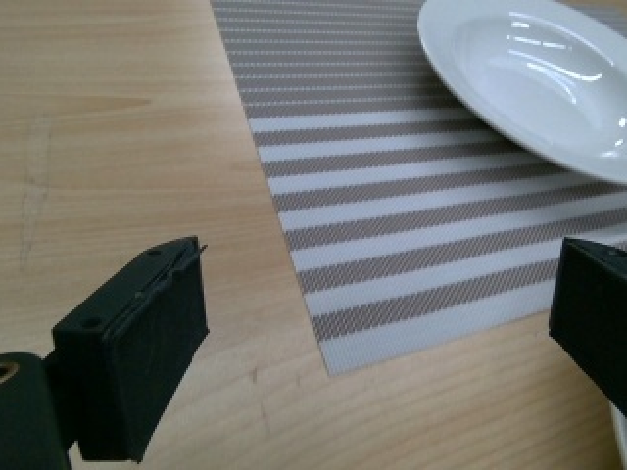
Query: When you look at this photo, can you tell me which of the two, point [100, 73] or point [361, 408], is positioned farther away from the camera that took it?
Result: Point [100, 73]
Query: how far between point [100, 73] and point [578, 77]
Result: Approximately 34.1 centimeters
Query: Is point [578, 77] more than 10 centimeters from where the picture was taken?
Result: Yes
